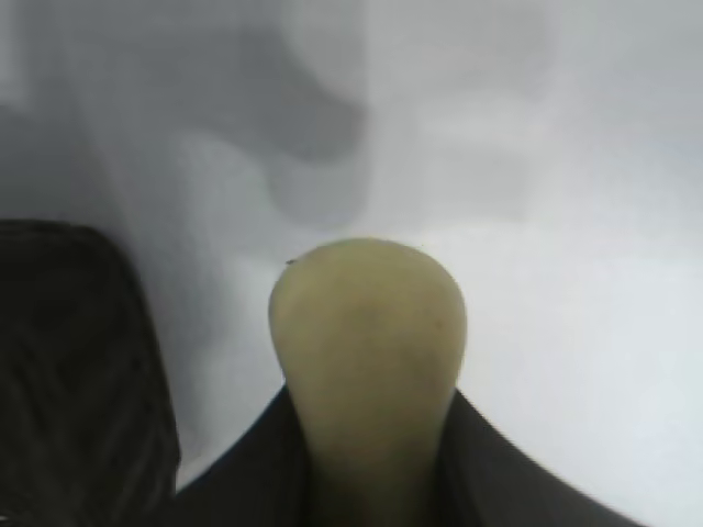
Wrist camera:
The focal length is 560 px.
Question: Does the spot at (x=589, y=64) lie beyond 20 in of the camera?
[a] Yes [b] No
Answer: [b]

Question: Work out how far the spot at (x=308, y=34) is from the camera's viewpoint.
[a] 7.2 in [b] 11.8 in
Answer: [a]

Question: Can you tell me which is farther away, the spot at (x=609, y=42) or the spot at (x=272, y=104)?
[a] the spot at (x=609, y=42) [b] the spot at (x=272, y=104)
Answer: [b]

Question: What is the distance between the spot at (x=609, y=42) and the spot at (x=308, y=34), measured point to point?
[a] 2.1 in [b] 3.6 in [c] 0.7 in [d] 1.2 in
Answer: [b]

